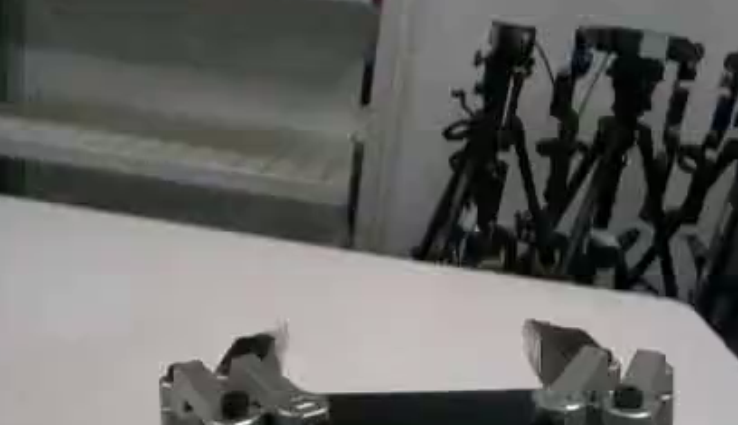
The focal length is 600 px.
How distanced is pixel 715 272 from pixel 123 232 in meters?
1.059

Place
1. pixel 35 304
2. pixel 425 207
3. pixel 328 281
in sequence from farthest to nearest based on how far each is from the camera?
pixel 425 207
pixel 328 281
pixel 35 304

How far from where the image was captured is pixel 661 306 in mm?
625

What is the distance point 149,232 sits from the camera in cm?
65.6

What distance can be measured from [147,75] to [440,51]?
0.717 metres

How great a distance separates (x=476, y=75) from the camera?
1.505m

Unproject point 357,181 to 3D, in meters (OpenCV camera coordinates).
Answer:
(-0.018, -0.051, 0.993)

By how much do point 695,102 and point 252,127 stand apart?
43.98 inches

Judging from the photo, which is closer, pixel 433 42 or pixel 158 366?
pixel 158 366

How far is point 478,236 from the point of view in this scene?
112.5cm

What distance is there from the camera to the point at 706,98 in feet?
4.867

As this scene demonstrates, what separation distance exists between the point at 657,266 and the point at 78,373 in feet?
4.467

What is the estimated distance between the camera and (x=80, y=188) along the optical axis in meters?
1.535

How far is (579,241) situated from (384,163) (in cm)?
51.9

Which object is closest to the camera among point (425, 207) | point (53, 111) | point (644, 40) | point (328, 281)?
point (328, 281)

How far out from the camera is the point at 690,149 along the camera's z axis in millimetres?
1303

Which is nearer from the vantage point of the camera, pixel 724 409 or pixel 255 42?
pixel 724 409

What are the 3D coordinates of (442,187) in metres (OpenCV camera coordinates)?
(0.194, -0.067, 1.575)

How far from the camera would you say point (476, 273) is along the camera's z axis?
649 millimetres

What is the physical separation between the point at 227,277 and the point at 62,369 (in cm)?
18.4

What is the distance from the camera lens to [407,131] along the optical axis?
5.056 feet

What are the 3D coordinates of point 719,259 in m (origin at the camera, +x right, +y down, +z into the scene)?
(0.684, 0.092, 1.131)
